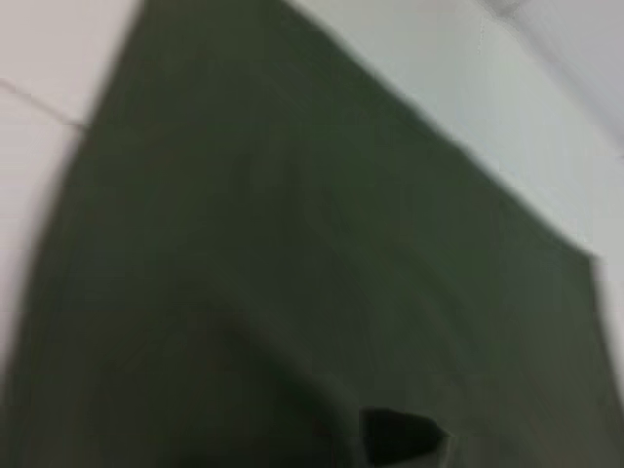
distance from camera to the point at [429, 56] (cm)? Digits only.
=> 56.0
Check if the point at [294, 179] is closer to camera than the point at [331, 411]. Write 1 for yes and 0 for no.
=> 0
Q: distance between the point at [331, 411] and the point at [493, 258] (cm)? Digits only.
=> 23.6
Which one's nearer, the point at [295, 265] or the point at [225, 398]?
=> point at [225, 398]
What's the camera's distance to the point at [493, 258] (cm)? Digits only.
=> 46.5
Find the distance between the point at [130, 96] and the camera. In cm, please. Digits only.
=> 28.6
